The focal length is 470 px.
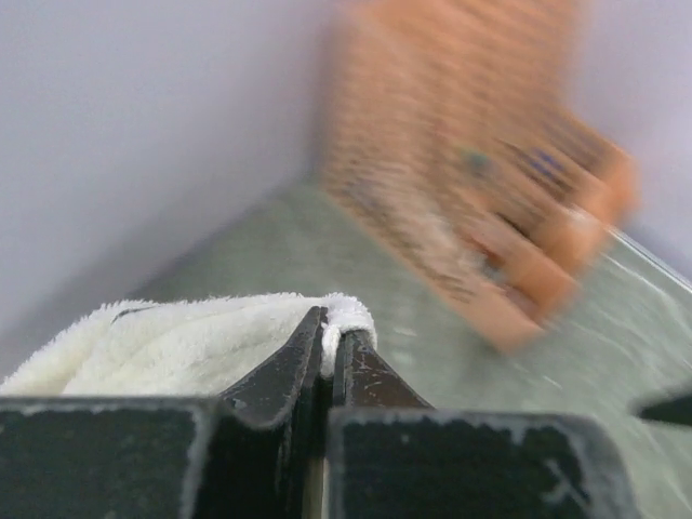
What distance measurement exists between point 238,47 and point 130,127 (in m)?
0.119

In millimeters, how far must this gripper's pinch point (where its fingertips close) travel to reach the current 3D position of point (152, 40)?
305

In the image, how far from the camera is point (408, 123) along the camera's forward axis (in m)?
0.451

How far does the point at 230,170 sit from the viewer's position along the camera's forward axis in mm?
529

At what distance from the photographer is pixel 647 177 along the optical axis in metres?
0.644

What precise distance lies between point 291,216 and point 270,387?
55.4 cm

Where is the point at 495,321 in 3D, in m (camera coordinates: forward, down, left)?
(0.534, 0.072, -0.173)

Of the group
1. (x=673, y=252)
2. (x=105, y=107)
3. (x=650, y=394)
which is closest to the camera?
(x=105, y=107)

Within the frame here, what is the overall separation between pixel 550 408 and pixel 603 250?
263 mm

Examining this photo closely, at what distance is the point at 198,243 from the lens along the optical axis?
578 millimetres

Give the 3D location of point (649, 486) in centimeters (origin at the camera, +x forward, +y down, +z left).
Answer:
(51.4, 25.6, -34.3)

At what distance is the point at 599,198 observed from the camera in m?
0.605

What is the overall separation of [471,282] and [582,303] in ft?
0.669

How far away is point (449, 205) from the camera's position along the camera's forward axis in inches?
23.46

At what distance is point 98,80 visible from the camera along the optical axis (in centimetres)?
33.8

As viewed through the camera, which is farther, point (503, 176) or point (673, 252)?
point (673, 252)

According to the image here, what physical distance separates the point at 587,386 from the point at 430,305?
0.215m

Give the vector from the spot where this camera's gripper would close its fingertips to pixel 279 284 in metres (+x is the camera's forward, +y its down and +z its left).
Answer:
(0.430, 0.013, 0.079)

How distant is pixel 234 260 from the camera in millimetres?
587

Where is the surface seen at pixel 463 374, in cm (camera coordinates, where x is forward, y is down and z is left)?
(55.2, 13.7, -14.0)

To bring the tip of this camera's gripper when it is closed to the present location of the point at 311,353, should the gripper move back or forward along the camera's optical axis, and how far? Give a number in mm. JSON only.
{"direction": "back", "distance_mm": 47}

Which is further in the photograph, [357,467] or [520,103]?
[520,103]

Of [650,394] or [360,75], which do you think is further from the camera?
[650,394]

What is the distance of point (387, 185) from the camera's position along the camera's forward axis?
1.753ft

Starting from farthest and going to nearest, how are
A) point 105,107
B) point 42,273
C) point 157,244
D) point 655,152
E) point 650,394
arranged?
point 655,152
point 650,394
point 157,244
point 42,273
point 105,107

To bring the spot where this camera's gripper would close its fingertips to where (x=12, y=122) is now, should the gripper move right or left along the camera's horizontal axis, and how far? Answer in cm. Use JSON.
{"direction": "left", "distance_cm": 21.9}
